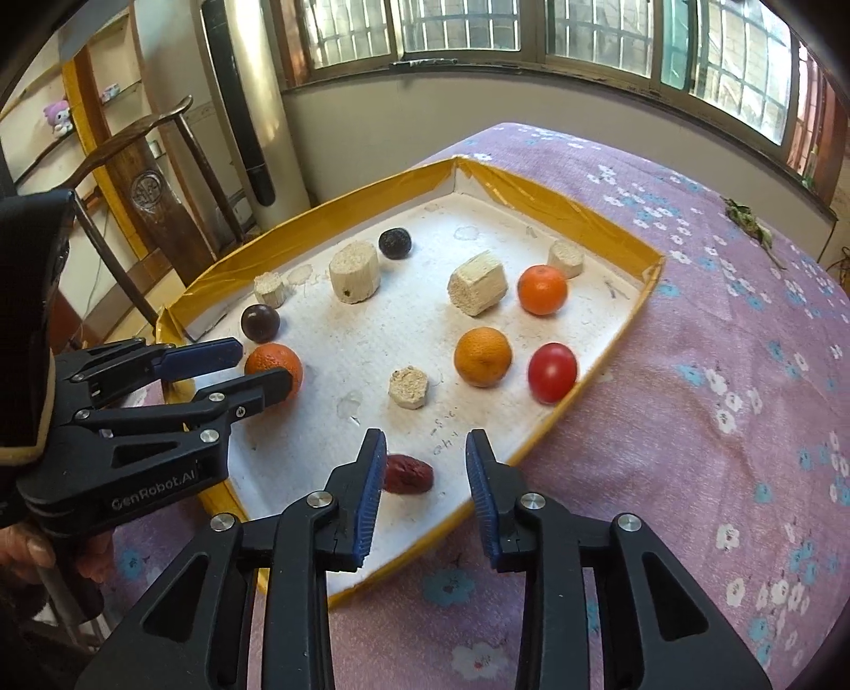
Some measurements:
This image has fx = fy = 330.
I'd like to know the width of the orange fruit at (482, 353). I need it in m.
0.030 m.
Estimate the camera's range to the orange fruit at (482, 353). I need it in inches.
6.4 in.
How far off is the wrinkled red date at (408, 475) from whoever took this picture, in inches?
5.5 in.
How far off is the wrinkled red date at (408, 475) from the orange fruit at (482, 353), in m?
0.070 m.
